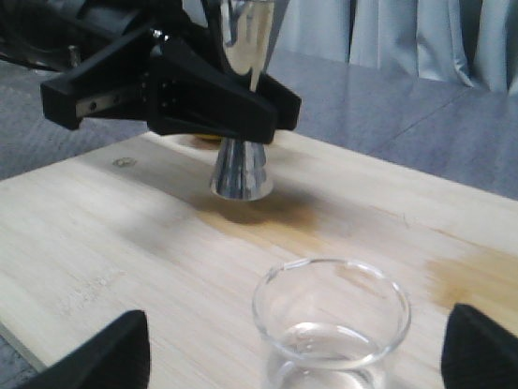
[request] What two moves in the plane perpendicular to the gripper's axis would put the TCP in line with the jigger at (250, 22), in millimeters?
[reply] Shift 25 mm to the left and 80 mm up.
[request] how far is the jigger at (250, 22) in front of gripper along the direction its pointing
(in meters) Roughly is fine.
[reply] Around 0.15 m forward.
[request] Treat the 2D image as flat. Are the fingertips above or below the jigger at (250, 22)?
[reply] The fingertips appear below the jigger at (250, 22) in the 2D image.
